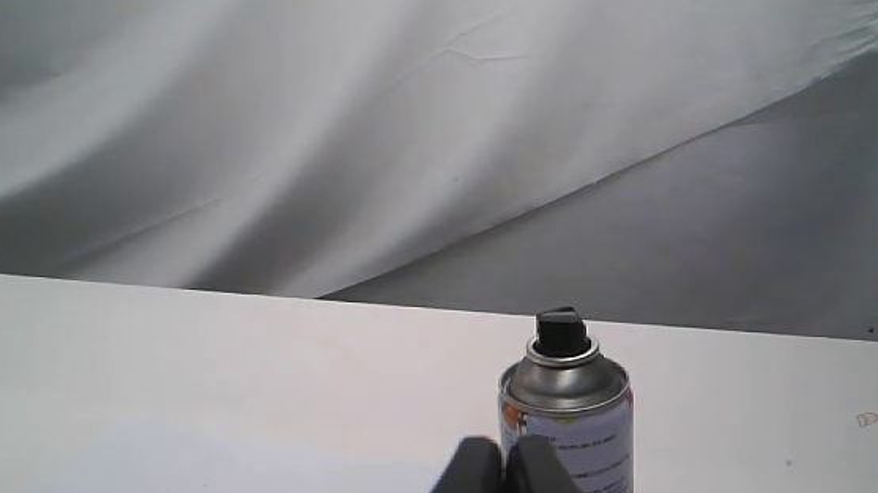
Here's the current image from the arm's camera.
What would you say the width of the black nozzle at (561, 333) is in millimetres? roughly 21 mm
